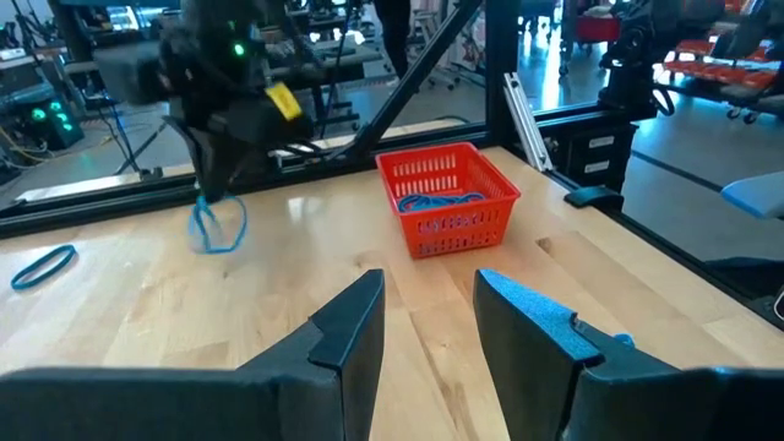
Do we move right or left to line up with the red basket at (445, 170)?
right
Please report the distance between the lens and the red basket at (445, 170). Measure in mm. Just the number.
474
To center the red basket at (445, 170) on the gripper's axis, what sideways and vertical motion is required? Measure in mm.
right 48 / down 46
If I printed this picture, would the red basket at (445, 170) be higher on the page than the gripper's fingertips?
yes
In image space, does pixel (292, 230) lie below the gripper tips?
no
